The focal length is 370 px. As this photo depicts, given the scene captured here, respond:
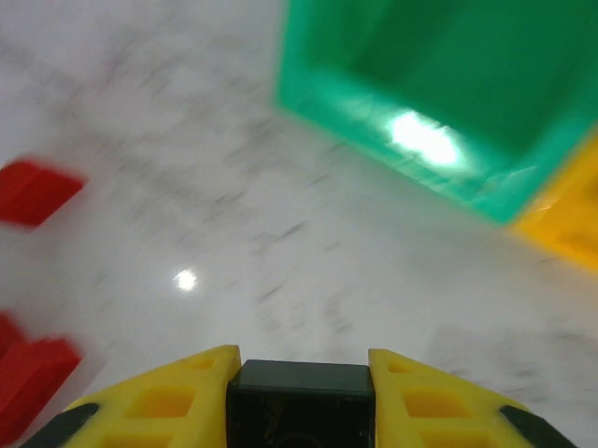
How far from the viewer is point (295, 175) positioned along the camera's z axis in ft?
0.665

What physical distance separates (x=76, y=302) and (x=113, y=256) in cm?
3.6

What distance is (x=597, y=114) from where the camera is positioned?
10.9 centimetres

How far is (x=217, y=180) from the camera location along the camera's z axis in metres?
0.213

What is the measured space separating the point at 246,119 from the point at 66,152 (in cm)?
12.5

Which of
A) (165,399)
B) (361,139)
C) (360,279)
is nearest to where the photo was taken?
(165,399)

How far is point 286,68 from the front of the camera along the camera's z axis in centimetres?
16.2

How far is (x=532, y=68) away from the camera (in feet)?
0.596

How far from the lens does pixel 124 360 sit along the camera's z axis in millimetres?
206

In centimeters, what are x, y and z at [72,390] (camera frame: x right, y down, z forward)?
(-13.1, 9.5, 21.0)

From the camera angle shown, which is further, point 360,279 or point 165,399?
point 360,279

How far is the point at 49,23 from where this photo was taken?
262 mm

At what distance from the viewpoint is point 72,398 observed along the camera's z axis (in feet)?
0.687

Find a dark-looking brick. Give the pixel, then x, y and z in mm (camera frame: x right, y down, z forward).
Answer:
(301, 407), at (1, 37, 75)

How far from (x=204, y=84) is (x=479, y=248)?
18.2 centimetres

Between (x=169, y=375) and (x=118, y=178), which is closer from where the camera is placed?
(x=169, y=375)

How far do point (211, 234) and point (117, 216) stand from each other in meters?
0.064

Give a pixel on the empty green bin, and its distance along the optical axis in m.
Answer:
[438,84], 0.191 m

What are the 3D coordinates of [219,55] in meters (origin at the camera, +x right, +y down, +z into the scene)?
(-0.049, -0.106, 0.227)
